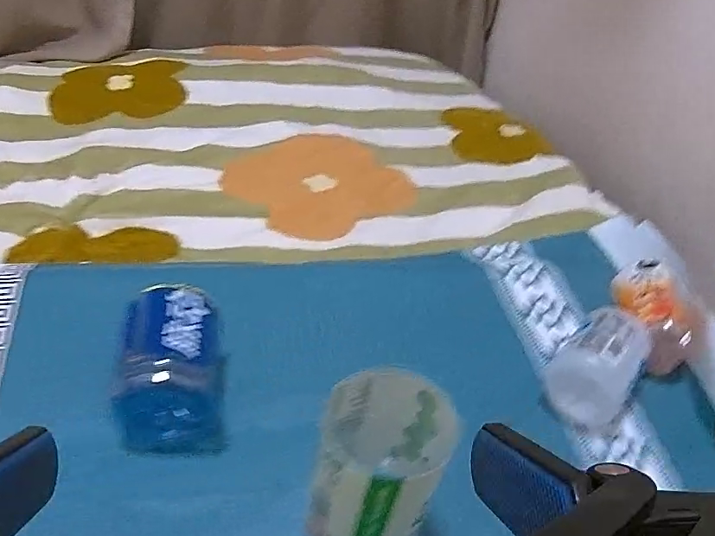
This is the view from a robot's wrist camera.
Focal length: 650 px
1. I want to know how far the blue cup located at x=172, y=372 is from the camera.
Its depth is about 35.6 centimetres.
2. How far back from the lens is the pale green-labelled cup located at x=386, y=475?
26.1 centimetres or so.
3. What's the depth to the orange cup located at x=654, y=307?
Around 42.5 centimetres.
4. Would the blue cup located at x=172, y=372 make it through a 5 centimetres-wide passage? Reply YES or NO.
NO
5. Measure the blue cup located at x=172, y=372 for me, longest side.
I make the blue cup located at x=172, y=372 about 10.6 centimetres.
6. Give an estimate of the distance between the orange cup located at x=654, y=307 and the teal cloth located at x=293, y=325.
approx 27.9 centimetres
